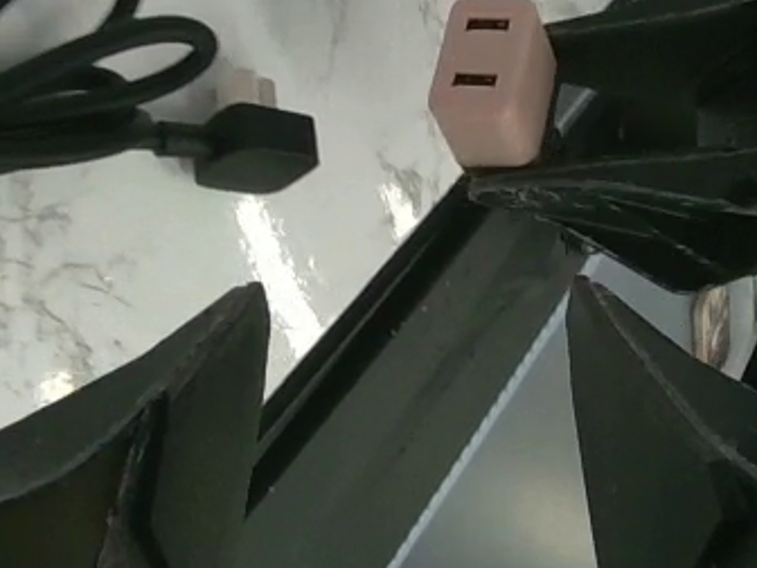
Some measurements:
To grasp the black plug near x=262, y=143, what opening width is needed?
approx. 0.037 m
